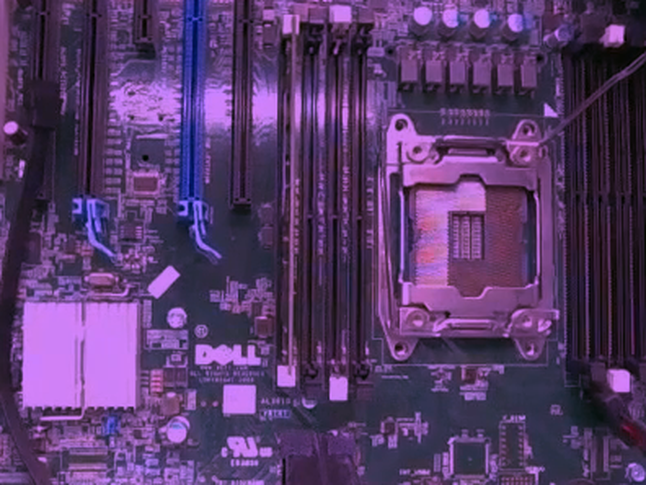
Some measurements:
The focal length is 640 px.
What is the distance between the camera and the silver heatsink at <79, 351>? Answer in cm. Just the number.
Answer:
24.5
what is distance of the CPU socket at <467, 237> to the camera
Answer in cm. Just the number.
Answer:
27.7
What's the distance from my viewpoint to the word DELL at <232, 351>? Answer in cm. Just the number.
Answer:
26.1
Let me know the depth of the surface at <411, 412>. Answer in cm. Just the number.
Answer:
27.0
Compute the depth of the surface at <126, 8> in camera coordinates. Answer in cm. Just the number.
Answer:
26.7
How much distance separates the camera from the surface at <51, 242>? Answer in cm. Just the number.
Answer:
25.4
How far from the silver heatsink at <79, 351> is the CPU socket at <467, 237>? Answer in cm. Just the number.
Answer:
16.6
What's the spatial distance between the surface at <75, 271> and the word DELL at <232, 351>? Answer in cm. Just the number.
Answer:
7.2
